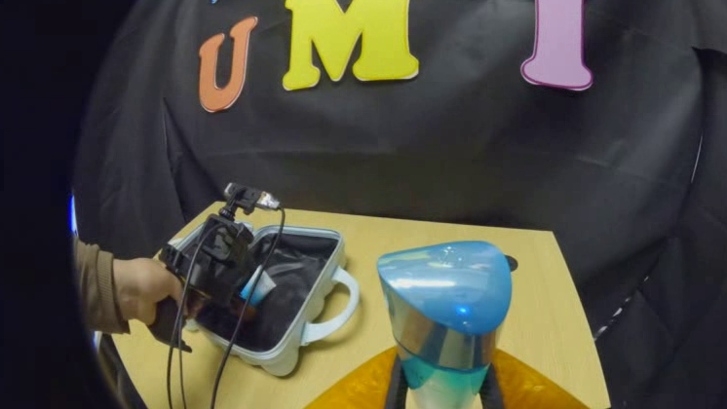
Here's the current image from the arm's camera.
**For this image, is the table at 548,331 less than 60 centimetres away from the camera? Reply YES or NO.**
YES

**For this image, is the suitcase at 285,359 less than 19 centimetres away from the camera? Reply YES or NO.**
NO

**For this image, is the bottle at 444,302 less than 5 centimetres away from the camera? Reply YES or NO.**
NO

